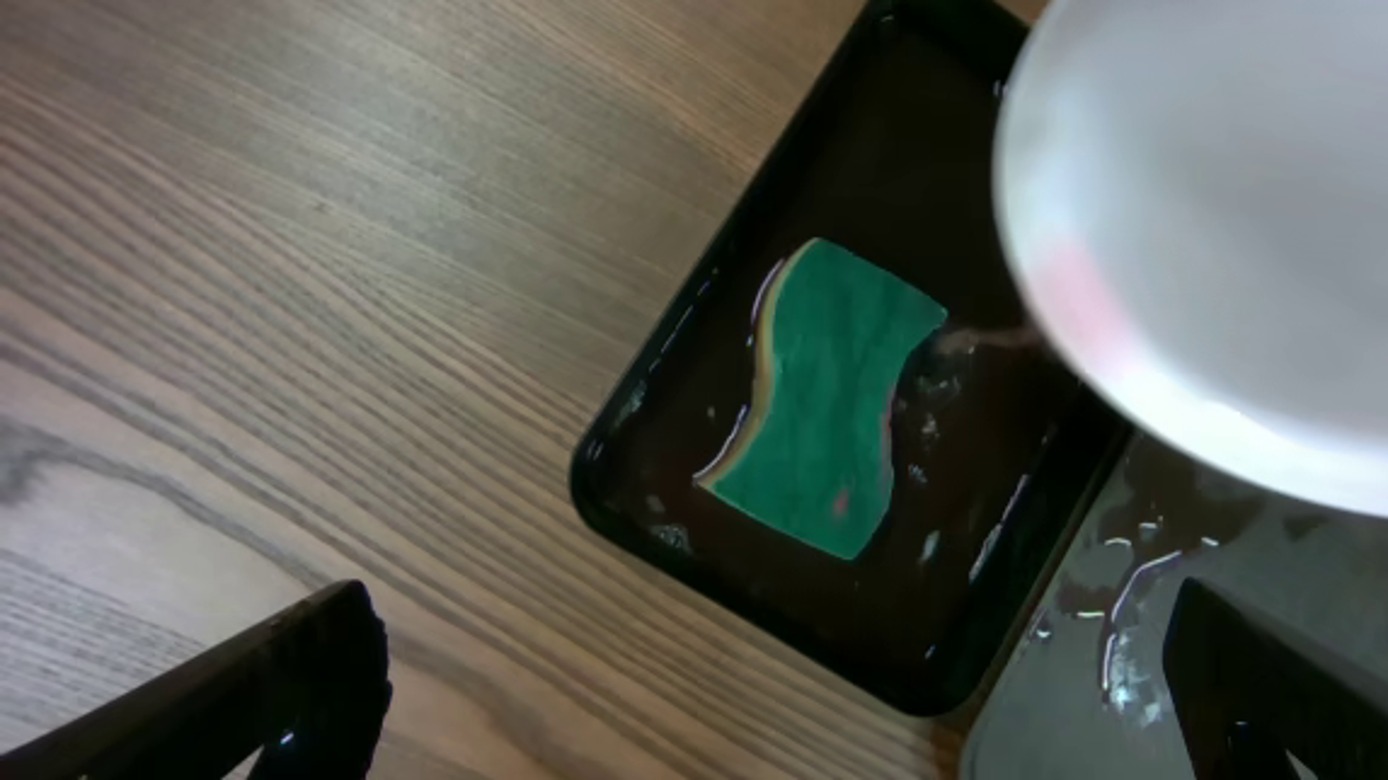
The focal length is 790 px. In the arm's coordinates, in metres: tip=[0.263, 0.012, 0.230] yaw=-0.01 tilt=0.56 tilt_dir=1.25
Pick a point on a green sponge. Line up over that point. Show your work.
Green sponge: pixel (824, 396)
Going straight down, the gripper lands at: (665, 464)
Error right in the image ≈ 0.066 m
Error up in the image ≈ 0.030 m
Image right, in the arm's axes = (cos(yaw), sin(yaw)) = (cos(-0.01), sin(-0.01)) = (1.000, -0.010)
Image up, in the arm's axes = (-sin(yaw), cos(yaw)) = (0.010, 1.000)
Move = error right * image right + error up * image up = 0.066 * (1.000, -0.010) + 0.030 * (0.010, 1.000) = (0.066, 0.029) m
Goal = tip + move = (0.263, 0.012) + (0.066, 0.029) = (0.329, 0.041) m
Distance to move = sqrt(0.066^2 + 0.029^2) = 0.072 m
Lined up before moving (within 0.02 m)? 0.072 >= 0.02, so no
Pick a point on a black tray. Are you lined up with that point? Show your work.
Black tray: pixel (635, 427)
Going straight down, the gripper lands at: (665, 464)
Error right in the image ≈ -0.013 m
Error up in the image ≈ 0.015 m
Image right, in the arm's axes = (cos(yaw), sin(yaw)) = (cos(-0.01), sin(-0.01)) = (1.000, -0.010)
Image up, in the arm's axes = (-sin(yaw), cos(yaw)) = (0.010, 1.000)
Move = error right * image right + error up * image up = -0.013 * (1.000, -0.010) + 0.015 * (0.010, 1.000) = (-0.013, 0.015) m
Goal = tip + move = (0.263, 0.012) + (-0.013, 0.015) = (0.250, 0.027) m
Distance to move = sqrt((-0.013)^2 + 0.015^2) = 0.01985 m
Lined up (within 0.02 m)? 0.01985 < 0.02, so yes
